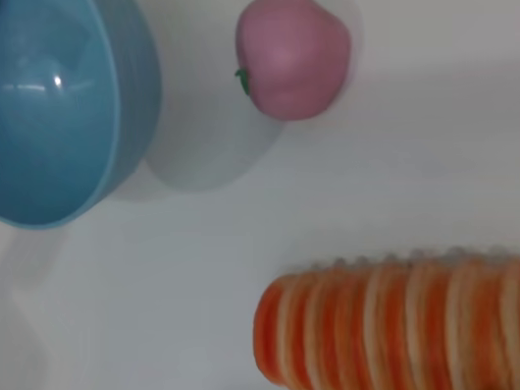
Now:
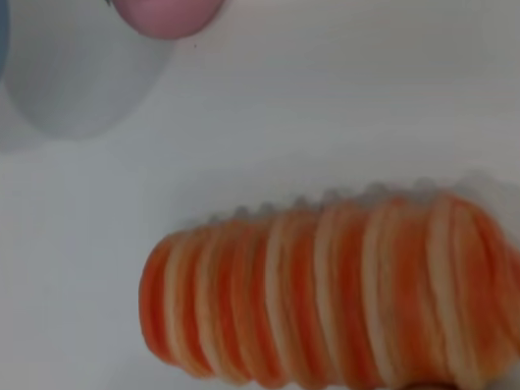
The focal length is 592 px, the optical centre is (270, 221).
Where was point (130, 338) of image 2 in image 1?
[237, 362]
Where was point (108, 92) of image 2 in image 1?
[234, 158]
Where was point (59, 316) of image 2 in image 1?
[176, 339]
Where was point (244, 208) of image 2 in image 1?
[342, 259]
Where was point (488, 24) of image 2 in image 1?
out of view
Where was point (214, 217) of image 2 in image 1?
[316, 265]
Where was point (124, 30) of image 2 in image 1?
[251, 111]
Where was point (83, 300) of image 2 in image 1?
[198, 327]
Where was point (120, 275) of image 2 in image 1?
[232, 308]
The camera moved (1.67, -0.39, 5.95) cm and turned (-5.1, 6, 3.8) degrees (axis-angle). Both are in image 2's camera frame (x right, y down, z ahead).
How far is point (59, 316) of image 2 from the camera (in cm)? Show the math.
Same point in image 1: (176, 339)
Lens distortion: small
With the camera's turn undone = (176, 339) rotated by (5.1, -6, -3.8) degrees = (119, 295)
Parallax in x = 119 - 59 = 60 px
Pixels from centre = 119 - 270 = -151 px
Depth = (focal length · move right - pixels from centre · move ahead) / parallax = (592 · 1.67 - (-151) · 5.95) / 60 = (988.64 - (-898.45)) / 60 = 1887.09 / 60 = 31.5 cm
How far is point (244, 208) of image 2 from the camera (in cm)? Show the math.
Same point in image 1: (342, 259)
Lens distortion: small
With the camera's turn undone = (342, 259) rotated by (5.1, -6, -3.8) degrees = (280, 203)
Parallax in x = 280 - 244 = 36 px
Pixels from centre = 280 - 270 = 10 px
Depth = (focal length · move right - pixels from centre · move ahead) / parallax = (592 · 1.67 - 10 · 5.95) / 36 = (988.64 - 59.5) / 36 = 929.14 / 36 = 25.8 cm
